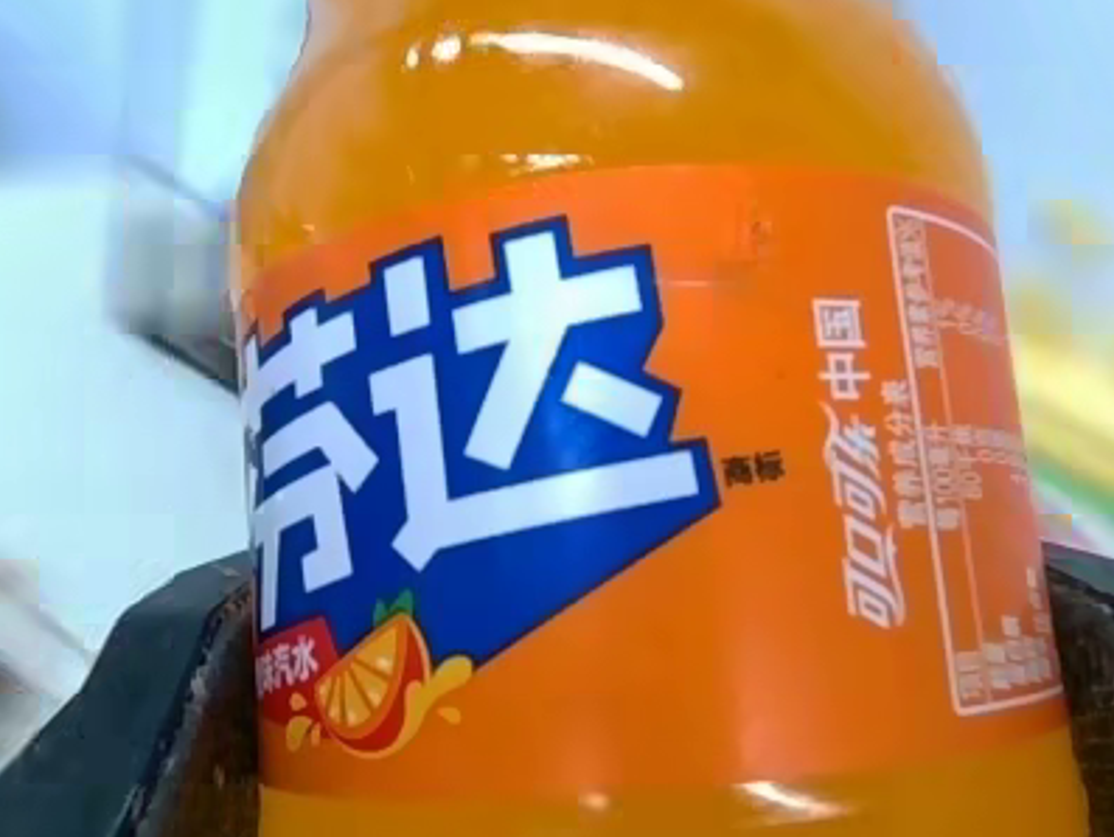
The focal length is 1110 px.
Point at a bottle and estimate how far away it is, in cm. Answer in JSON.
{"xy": [674, 821], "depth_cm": 6.4}
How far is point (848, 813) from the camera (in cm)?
6.5
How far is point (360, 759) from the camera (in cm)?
7.0
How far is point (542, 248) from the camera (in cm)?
6.8
